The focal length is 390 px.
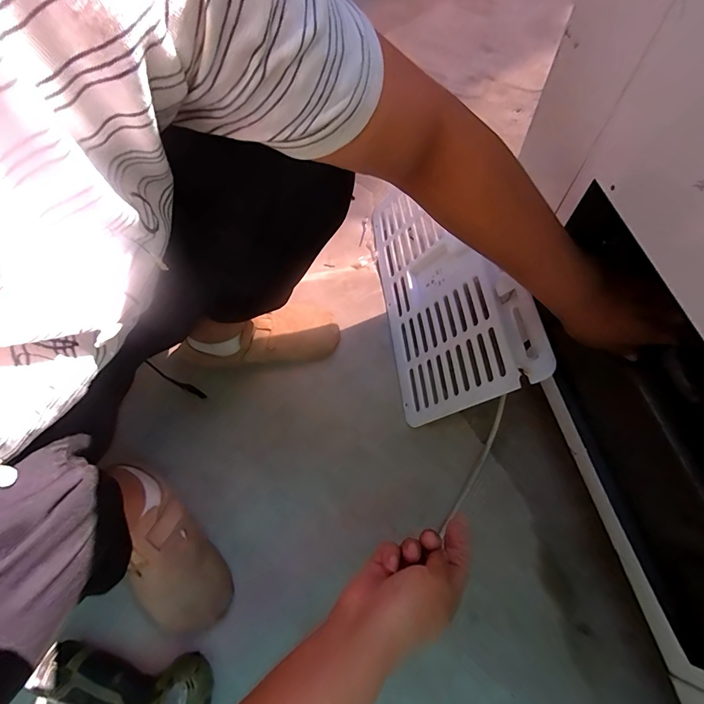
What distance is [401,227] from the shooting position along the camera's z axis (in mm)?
683

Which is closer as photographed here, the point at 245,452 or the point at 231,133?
the point at 231,133

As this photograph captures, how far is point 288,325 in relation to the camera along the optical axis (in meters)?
0.608

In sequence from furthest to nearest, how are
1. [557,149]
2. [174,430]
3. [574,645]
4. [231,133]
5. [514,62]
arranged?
[514,62]
[174,430]
[574,645]
[557,149]
[231,133]

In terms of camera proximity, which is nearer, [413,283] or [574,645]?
[574,645]

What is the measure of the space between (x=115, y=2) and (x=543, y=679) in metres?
0.648

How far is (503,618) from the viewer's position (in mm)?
466

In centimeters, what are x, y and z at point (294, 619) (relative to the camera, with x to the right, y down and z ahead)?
(-7.4, 34.2, 50.2)

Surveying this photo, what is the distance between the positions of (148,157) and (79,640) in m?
0.569

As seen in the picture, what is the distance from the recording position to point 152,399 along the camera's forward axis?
1.926ft

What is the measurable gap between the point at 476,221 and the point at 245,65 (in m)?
0.226

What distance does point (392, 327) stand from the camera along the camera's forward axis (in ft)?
2.143

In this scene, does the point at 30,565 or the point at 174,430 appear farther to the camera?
the point at 174,430

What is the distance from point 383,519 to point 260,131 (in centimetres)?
48.7

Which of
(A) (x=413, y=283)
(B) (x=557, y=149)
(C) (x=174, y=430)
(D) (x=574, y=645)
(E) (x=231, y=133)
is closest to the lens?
(E) (x=231, y=133)

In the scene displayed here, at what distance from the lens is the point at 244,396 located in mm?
616

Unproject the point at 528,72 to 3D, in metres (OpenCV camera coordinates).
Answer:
(0.431, -0.683, 0.957)

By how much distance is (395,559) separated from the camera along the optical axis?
32.3 cm

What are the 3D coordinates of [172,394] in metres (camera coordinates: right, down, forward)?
(-0.272, 0.065, 0.596)

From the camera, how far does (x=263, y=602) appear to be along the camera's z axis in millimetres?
513

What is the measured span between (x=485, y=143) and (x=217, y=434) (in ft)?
1.674

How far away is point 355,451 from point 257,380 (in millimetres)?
193

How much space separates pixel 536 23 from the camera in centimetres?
101.9
